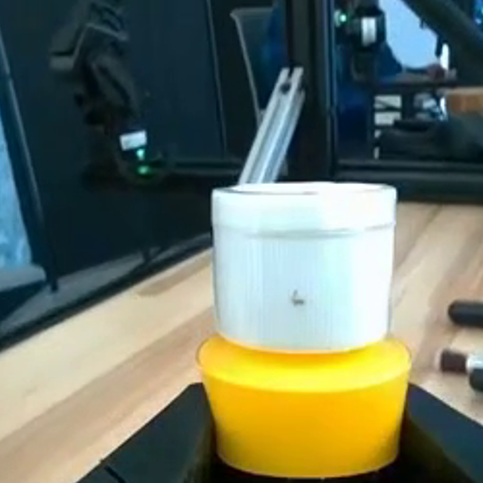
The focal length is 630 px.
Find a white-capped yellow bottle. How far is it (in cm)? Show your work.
Location: (302, 360)
Opposite edges: (215, 423), (400, 423)
Size in pixels = 400 - 215 = 185 px
Actual size ~ 2.6 cm
Distance from the camera = focal length * actual size / size in pixels = 630 * 2.6 / 185 = 8.9 cm
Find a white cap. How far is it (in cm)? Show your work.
Location: (302, 230)
Opposite edges: (215, 266), (391, 266)
Size in pixels = 391 - 215 = 176 px
Actual size ~ 2.4 cm
Distance from the camera = focal length * actual size / size in pixels = 630 * 2.4 / 176 = 8.6 cm
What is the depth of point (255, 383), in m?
0.084
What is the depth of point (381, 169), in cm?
54.6
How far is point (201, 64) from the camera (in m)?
3.305
